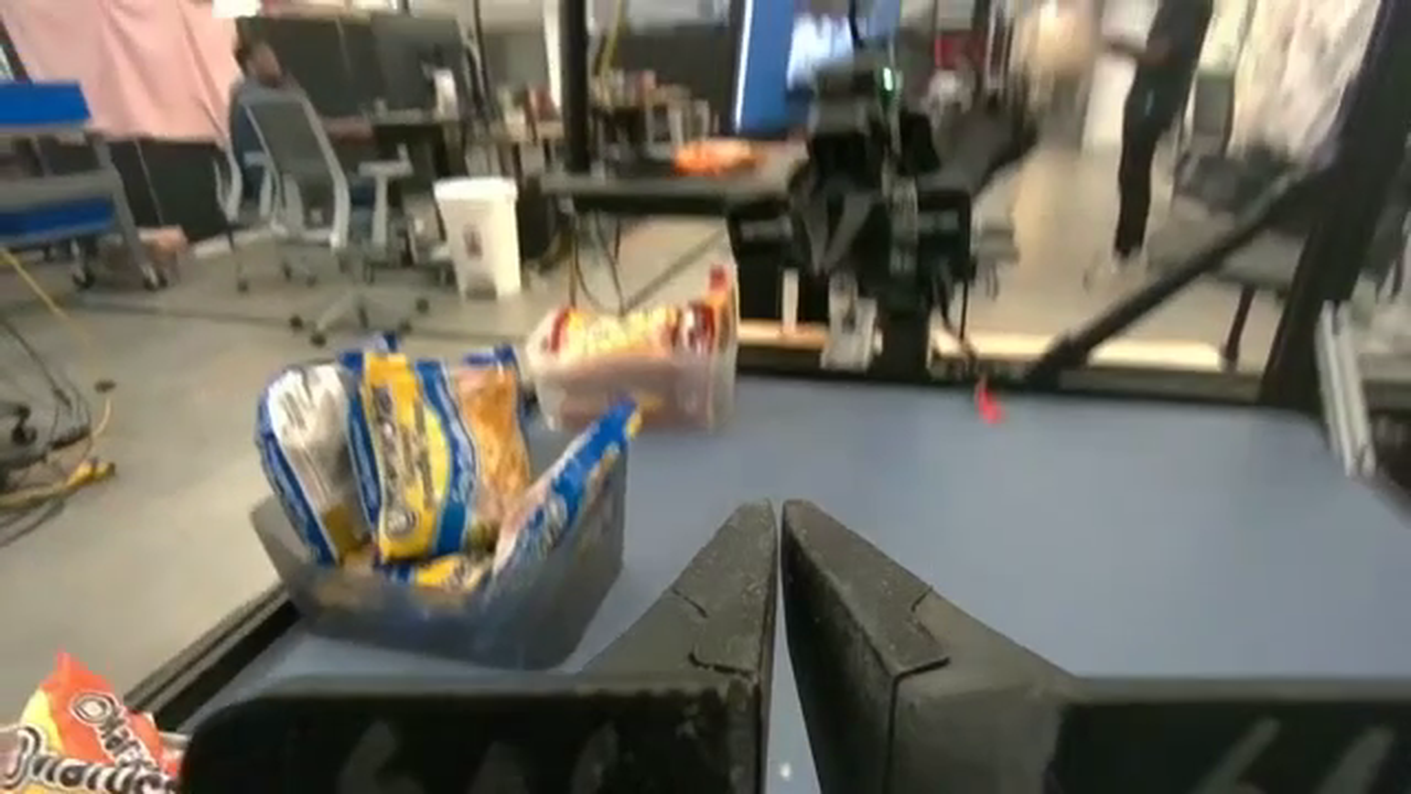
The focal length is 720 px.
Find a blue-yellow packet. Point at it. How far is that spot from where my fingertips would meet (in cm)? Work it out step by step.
Where the fingertips would meet: at (778, 529), depth ≈ 11.0 cm
Blue-yellow packet: at (300, 415), depth ≈ 41.2 cm
Forward = object depth − fingertip depth = 41.2 − 11.0 = 30.2 cm
Right of the fingertips ≈ -24.9 cm
Down from the fingertips ≈ -1.2 cm
Total distance = √(forward² + right² + down²) = √(30.2² + (-24.9)² + (-1.2)²) = 39.2 cm
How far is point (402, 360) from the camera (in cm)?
44.2
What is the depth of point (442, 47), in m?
4.313
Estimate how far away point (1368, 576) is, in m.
0.456
